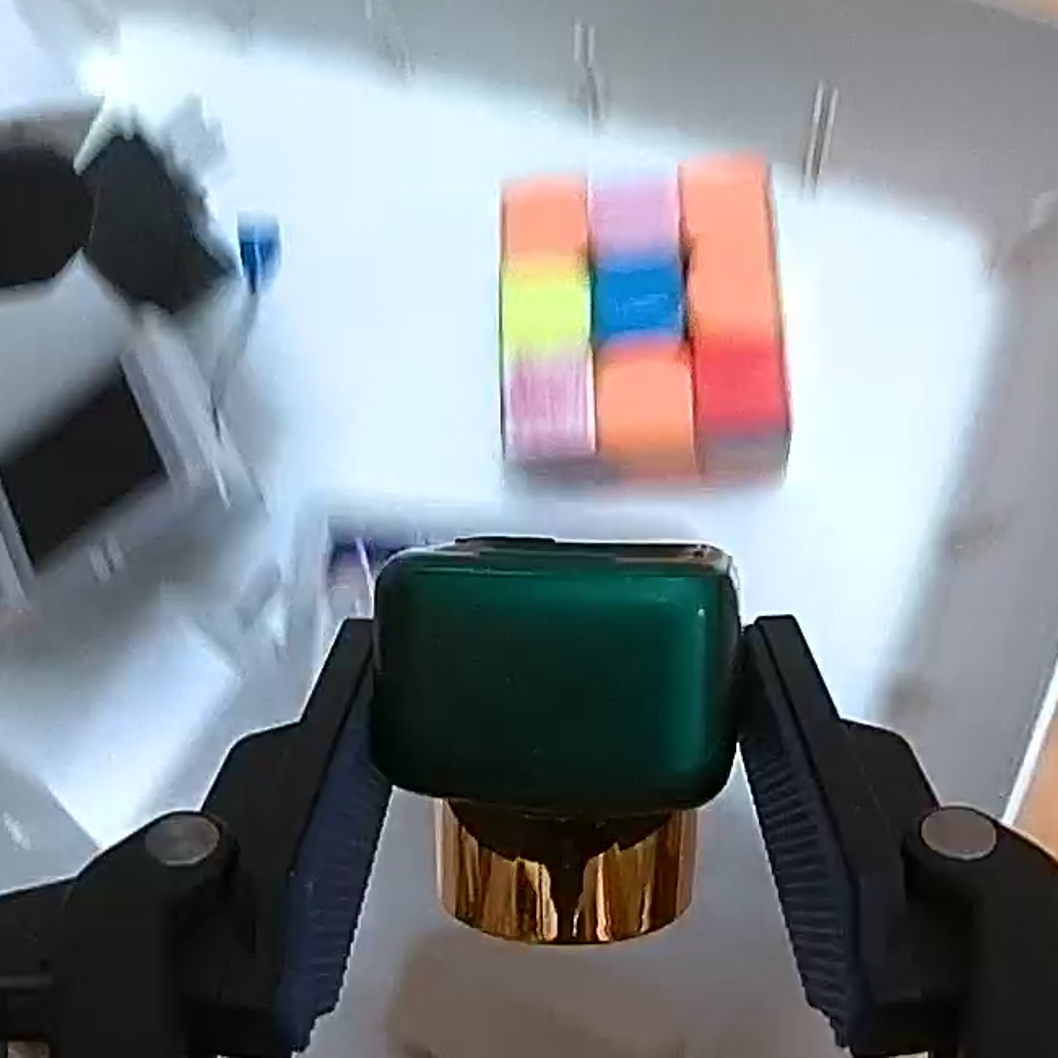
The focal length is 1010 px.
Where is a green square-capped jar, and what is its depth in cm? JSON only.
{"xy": [553, 678], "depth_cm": 9.4}
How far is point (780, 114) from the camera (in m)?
0.220
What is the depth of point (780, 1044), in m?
0.171
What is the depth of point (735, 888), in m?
0.199
